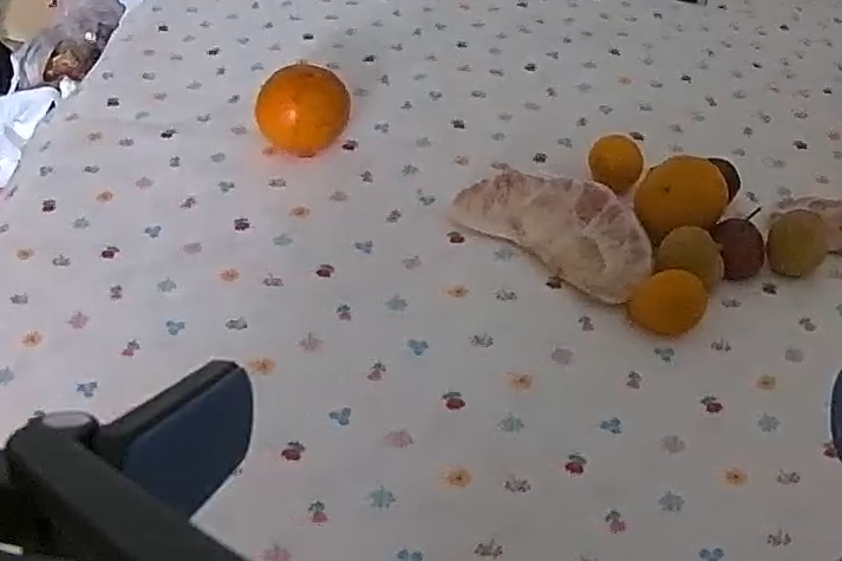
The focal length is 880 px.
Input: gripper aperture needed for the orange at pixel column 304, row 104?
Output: 4 centimeters
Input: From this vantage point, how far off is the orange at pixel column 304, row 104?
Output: 38 centimeters
